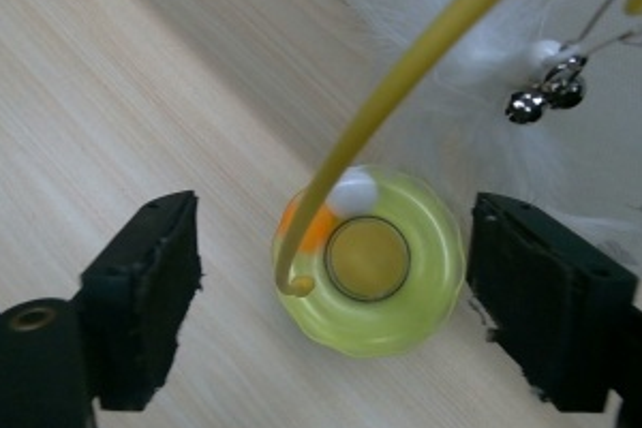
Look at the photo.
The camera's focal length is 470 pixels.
the white ball at pixel <349, 200> grip opening - 0.7 inches
